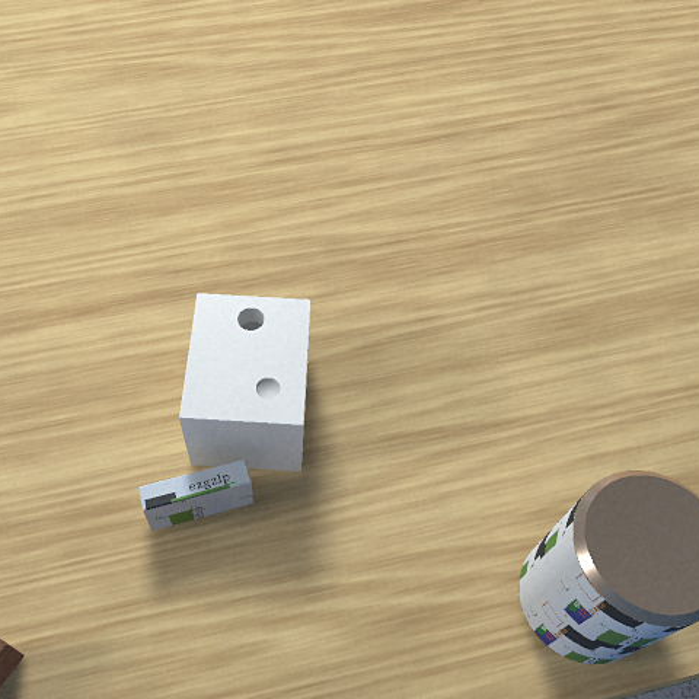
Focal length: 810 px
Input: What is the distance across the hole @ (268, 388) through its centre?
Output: 14 mm.
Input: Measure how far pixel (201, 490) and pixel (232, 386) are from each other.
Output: 61 mm.
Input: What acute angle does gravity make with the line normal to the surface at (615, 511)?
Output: 0°.
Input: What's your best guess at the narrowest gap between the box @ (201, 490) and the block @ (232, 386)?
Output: 9 mm.
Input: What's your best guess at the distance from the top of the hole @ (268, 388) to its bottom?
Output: 4 mm.
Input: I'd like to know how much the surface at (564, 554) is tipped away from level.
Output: 90°.
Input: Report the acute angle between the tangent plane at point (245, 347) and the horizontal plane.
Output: 0°.
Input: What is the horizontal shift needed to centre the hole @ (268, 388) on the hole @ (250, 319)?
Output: 48 mm.
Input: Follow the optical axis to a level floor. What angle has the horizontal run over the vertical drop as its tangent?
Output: 30°.
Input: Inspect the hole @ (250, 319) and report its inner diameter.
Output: 16 mm.
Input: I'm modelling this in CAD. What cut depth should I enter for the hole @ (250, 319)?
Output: 16 mm.
